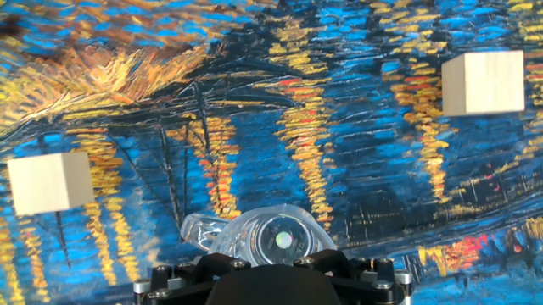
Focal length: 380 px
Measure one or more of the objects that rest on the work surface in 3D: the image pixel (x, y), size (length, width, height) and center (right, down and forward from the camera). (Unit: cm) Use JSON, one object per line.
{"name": "light wooden cube", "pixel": [484, 82], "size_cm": [6.3, 6.1, 5.8], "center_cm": [22.3, -7.1, 41.4]}
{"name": "light wooden cube", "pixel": [55, 182], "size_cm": [6.4, 6.1, 5.8], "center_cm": [-24.5, 3.3, 43.8]}

